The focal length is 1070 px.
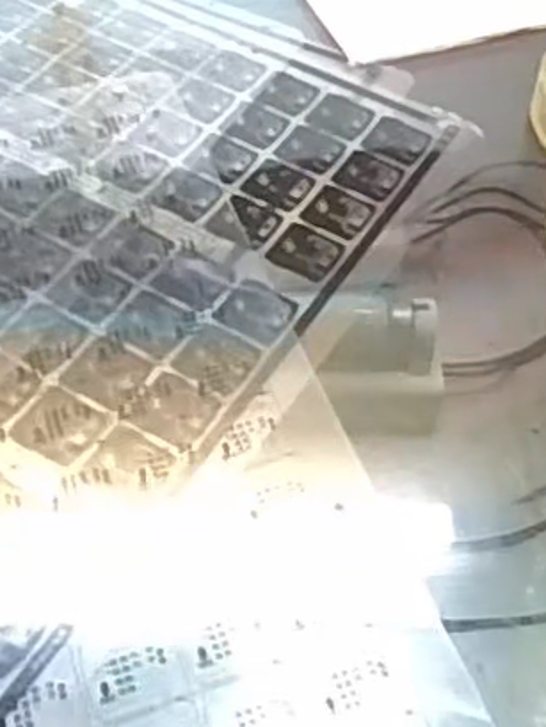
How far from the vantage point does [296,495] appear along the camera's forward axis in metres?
0.335

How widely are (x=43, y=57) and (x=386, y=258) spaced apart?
23.0 cm

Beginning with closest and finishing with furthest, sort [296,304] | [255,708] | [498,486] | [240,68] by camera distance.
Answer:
[255,708], [296,304], [240,68], [498,486]

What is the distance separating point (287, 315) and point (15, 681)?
0.152 m

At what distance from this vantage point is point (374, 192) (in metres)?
0.426

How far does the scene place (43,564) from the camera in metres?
0.323

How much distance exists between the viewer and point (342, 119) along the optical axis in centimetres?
45.5

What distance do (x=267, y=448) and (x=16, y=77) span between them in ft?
0.723

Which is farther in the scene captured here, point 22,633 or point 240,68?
point 240,68

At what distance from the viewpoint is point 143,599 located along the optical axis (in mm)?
315

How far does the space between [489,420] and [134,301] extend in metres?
0.260

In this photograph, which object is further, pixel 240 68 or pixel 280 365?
pixel 240 68

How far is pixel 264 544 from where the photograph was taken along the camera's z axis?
0.325 metres

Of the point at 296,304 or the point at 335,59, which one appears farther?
the point at 335,59

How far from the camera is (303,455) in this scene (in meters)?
0.344

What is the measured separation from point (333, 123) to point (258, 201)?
59mm

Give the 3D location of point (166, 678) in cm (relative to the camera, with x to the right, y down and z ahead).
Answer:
(-2.9, 8.5, 30.2)

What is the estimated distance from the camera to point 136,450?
0.348 m

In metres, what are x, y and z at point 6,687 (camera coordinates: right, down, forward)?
(-0.072, 0.087, 0.302)

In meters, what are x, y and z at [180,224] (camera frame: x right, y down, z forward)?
(-0.036, -0.054, 0.410)

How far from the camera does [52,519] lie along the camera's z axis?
13.06 inches

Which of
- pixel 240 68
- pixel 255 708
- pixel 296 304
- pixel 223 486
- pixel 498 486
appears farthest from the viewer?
pixel 498 486
